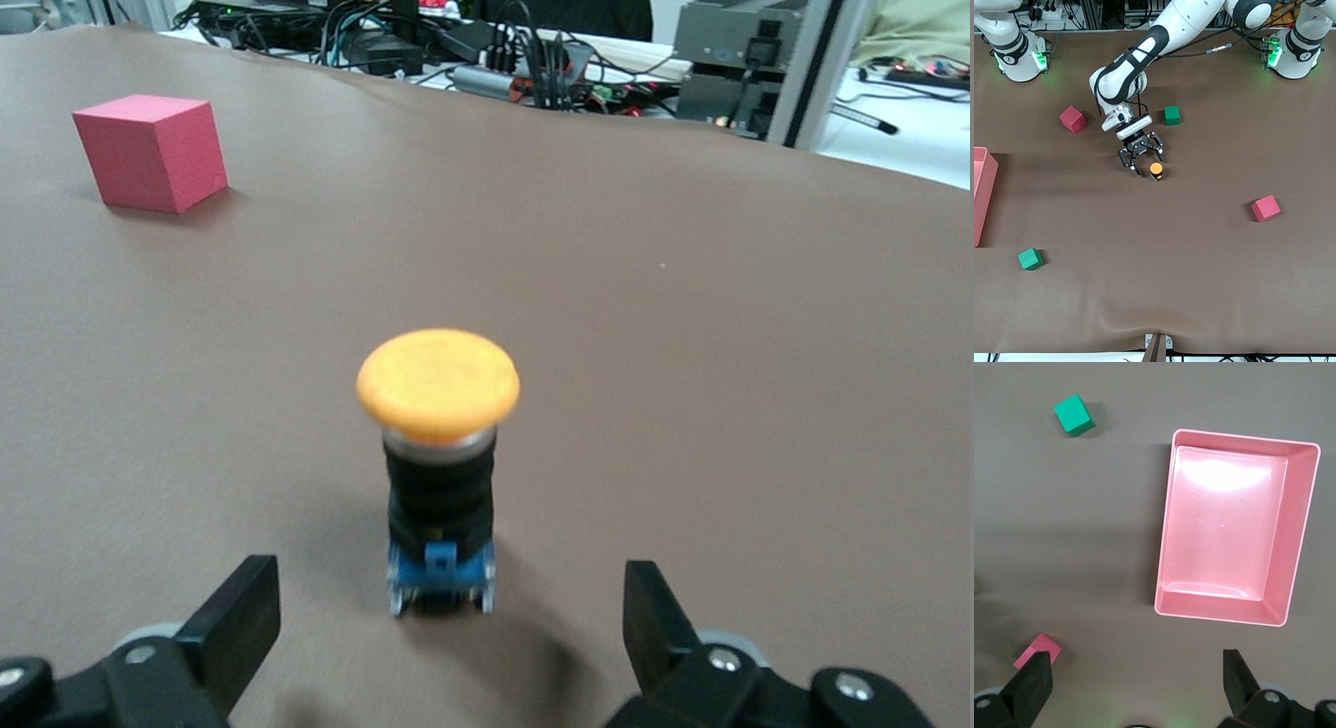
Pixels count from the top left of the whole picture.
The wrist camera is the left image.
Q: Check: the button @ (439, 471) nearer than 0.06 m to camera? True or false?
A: false
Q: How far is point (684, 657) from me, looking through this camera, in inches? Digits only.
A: 4.4
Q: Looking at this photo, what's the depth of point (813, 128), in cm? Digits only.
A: 50.5
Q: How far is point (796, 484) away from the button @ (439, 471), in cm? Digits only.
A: 14.9
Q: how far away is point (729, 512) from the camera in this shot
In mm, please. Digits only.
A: 204
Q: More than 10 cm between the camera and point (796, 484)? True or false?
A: true
